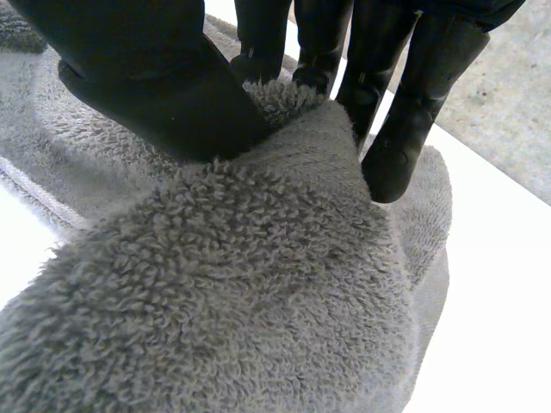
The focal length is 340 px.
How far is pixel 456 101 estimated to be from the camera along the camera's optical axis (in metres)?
0.556

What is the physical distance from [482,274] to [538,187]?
25.9 centimetres

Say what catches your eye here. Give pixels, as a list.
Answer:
- towel (258, 292)

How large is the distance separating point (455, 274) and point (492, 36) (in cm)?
37.4

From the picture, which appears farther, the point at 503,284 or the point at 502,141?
the point at 502,141

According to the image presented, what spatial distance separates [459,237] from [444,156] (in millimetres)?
161

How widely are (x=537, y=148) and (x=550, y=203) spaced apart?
0.090m

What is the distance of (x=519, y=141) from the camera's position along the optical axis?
1.724 ft

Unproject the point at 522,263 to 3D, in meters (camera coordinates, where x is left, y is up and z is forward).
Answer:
(-0.304, -0.073, 0.409)

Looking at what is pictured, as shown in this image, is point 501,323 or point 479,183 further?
point 479,183

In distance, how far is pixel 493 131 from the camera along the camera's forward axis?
1.772 ft

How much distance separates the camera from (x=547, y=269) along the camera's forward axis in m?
0.416

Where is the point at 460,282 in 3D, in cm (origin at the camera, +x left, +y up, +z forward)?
(-20.5, -8.6, 36.8)

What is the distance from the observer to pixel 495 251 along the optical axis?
1.335 feet

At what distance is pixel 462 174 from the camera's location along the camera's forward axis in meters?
0.493

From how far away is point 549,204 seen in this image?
52.8 cm

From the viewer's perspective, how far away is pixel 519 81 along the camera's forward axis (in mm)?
501
